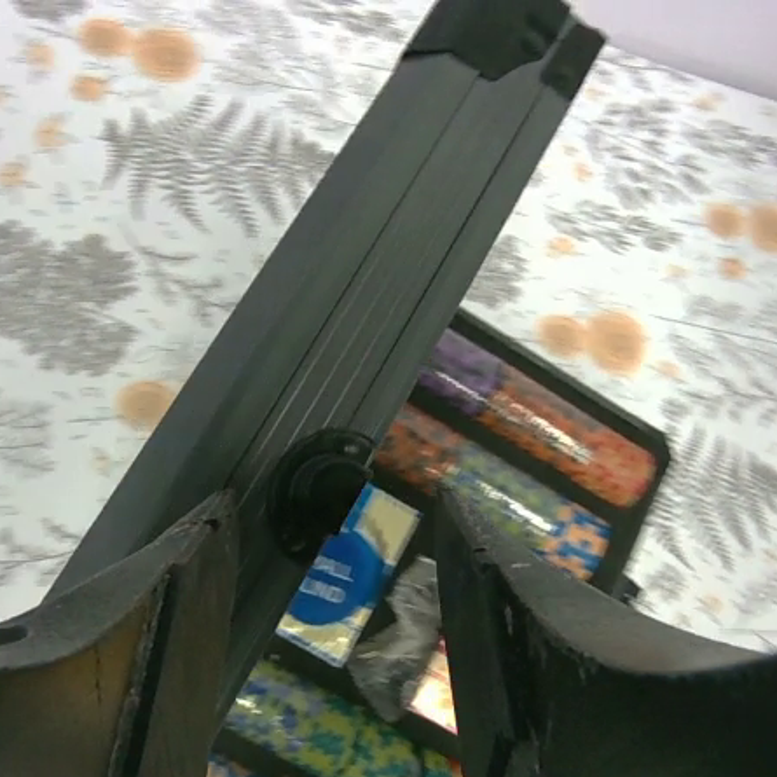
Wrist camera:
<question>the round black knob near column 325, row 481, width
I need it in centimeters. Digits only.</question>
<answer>2.0</answer>
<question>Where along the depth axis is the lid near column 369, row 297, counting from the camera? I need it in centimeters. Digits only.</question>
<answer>17.4</answer>
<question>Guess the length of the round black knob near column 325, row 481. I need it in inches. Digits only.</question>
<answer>1.3</answer>
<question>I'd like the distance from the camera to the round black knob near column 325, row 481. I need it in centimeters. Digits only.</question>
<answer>16.1</answer>
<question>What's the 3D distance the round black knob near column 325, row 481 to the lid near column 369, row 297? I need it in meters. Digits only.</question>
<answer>0.048</answer>
